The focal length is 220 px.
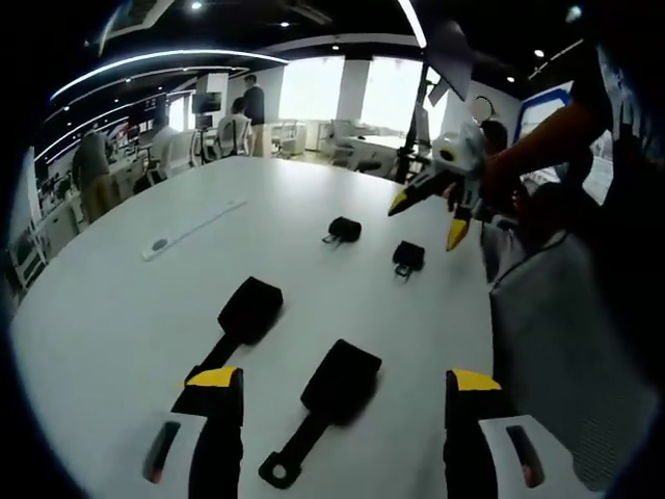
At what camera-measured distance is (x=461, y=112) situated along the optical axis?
9.236ft

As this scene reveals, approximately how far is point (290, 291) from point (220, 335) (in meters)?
0.111

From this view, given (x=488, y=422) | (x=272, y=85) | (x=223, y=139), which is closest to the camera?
(x=488, y=422)

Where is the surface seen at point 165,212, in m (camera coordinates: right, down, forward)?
(-0.481, -0.148, 0.444)

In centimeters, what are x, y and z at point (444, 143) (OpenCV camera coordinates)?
(14.8, -17.9, 26.0)

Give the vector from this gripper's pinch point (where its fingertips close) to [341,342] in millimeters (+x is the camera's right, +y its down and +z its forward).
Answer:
(-5, 16, 92)

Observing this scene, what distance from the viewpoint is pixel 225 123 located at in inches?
85.80

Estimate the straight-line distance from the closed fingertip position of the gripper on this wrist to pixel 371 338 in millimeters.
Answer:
137

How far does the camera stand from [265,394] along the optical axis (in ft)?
0.587

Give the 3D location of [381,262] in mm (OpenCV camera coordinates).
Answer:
(65, -7, 362)

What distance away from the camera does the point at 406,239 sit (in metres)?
0.434

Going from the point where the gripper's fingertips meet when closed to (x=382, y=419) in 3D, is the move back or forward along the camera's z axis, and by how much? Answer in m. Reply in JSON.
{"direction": "forward", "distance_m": 0.056}

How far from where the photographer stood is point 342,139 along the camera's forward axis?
2.266m

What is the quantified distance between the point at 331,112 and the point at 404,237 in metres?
4.807

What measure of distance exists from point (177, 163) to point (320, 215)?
2.402 metres

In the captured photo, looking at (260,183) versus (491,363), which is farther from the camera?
(260,183)

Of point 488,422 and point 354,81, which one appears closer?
point 488,422

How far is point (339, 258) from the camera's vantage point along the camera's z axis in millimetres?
360

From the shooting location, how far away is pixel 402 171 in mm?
1059

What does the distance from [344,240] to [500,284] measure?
29.7 cm

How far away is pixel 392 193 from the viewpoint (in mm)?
648

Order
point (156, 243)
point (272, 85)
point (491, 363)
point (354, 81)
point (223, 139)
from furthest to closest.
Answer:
point (272, 85)
point (354, 81)
point (223, 139)
point (156, 243)
point (491, 363)

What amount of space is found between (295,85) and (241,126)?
274.9 centimetres

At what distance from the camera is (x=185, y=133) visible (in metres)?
1.609

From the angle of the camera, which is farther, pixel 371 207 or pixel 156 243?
pixel 371 207

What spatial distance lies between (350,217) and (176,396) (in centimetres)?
45.2

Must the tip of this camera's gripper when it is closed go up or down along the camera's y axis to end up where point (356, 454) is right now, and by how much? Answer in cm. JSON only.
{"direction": "down", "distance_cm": 10.7}
